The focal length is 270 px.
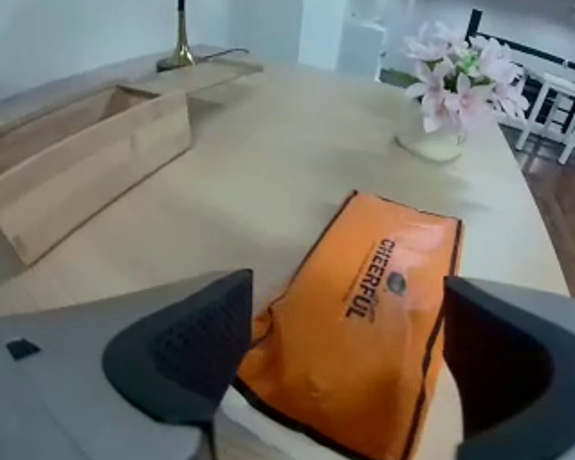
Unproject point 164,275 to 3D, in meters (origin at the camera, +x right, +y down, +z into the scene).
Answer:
(-0.098, 0.038, 0.226)

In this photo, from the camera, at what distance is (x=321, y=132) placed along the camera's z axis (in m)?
0.402

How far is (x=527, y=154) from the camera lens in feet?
5.824

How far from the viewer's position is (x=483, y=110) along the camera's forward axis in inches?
9.80

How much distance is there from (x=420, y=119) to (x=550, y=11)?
575.1 cm

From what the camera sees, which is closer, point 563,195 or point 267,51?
point 267,51

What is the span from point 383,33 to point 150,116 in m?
1.598

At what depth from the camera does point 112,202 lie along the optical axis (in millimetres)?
278

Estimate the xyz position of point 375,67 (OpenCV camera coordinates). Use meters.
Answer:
(0.529, -1.002, 1.424)

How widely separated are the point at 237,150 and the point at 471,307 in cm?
33.7

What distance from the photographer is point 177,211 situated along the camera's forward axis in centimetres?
27.6

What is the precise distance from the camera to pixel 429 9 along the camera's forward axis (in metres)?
3.432

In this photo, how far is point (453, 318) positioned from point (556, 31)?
19.903 feet

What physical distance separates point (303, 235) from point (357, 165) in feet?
0.472

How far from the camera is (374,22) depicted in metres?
1.276

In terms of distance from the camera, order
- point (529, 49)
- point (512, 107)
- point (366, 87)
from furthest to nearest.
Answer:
1. point (529, 49)
2. point (366, 87)
3. point (512, 107)

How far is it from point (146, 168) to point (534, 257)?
43.7 centimetres

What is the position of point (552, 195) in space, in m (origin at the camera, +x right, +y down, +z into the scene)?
(1.843, -0.108, 1.373)

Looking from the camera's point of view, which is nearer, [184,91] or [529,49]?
[184,91]

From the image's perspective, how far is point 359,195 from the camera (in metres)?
0.188

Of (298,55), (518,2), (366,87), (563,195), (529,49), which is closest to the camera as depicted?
(366,87)

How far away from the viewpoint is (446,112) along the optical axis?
272 mm

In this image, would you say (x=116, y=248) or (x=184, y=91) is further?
(x=184, y=91)
